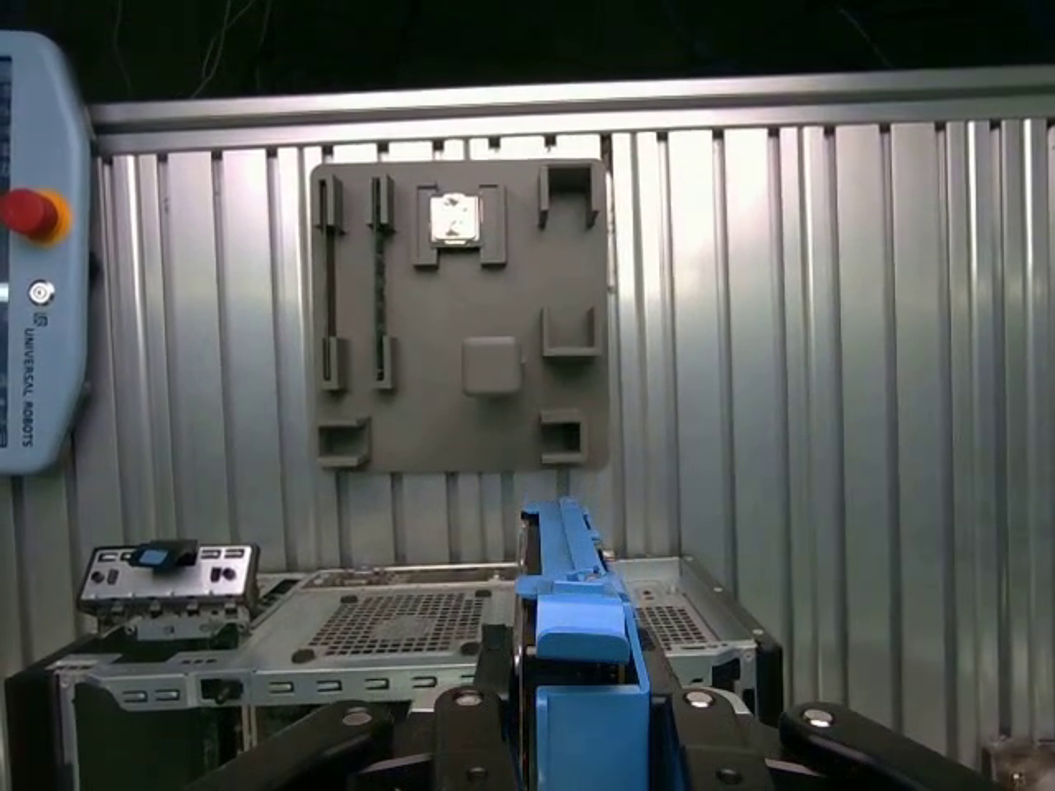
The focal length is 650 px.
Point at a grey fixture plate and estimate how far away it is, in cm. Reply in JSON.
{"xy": [462, 315], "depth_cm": 45.6}
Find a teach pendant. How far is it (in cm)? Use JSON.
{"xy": [33, 249], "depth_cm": 42.9}
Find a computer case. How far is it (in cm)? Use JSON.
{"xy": [396, 635], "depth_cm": 33.5}
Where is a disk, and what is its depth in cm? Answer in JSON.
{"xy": [569, 600], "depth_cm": 13.2}
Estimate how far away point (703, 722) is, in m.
0.104
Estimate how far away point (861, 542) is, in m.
0.470
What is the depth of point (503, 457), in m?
0.462
